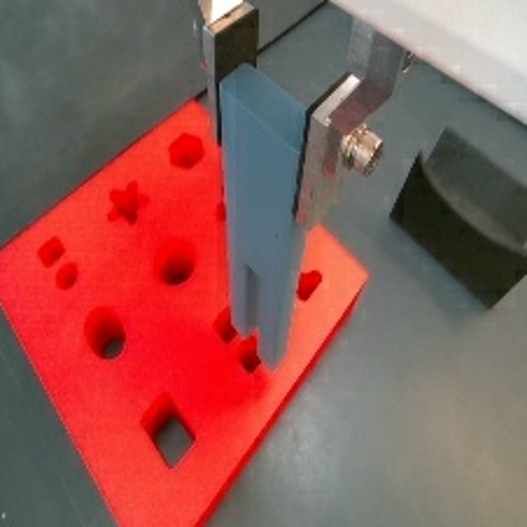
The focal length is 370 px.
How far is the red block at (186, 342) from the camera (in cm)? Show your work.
True size ~ 23.3 cm
Opposite edges: (51, 211), (270, 424)
Apparent size = sqrt((270 - 51)**2 + (424 - 211)**2) = 305 px
Distance = focal length * true size / apparent size = 370 * 23.3 / 305 = 28.3 cm
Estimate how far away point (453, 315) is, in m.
0.354
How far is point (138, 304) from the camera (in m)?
0.291
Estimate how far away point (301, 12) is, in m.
0.548
